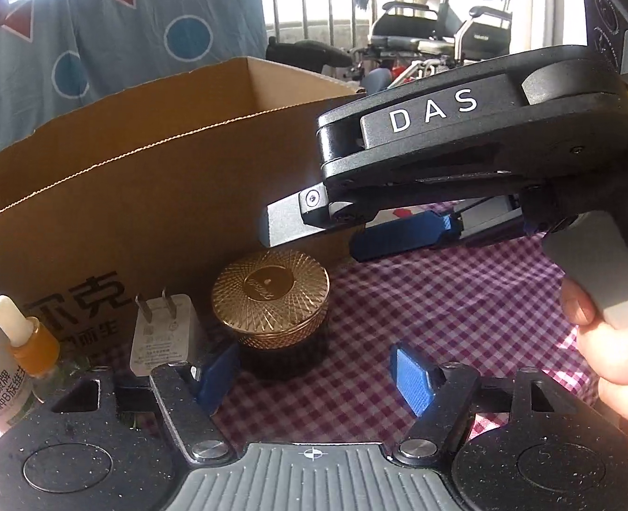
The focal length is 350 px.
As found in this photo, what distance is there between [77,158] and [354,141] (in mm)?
313

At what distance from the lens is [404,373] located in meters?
0.114

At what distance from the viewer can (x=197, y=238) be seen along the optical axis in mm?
164

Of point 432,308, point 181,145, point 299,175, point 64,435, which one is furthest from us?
point 432,308

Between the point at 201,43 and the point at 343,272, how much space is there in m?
1.413

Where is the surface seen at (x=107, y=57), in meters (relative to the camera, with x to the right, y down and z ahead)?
(-0.810, -0.784, 1.049)

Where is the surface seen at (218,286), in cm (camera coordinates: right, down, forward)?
(-4.5, 1.4, 16.2)

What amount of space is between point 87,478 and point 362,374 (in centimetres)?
14.2

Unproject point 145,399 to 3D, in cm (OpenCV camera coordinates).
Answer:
(-4.9, 4.2, 8.8)

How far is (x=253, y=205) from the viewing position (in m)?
0.169

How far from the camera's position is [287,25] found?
1384 millimetres

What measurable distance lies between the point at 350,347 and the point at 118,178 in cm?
13.8

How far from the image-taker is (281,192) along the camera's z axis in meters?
0.173

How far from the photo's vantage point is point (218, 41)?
1.243 meters

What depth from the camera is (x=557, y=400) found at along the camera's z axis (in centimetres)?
6.6

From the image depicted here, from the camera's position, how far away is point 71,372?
4.43 inches

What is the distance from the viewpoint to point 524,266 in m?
0.216

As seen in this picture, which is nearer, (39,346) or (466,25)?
(39,346)

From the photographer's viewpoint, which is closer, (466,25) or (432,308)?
(432,308)

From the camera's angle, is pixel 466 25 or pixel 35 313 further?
pixel 466 25

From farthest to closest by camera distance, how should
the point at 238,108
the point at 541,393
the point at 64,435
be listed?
the point at 238,108 → the point at 541,393 → the point at 64,435

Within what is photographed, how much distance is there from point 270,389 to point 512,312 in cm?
14.6

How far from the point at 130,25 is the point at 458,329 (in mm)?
1495
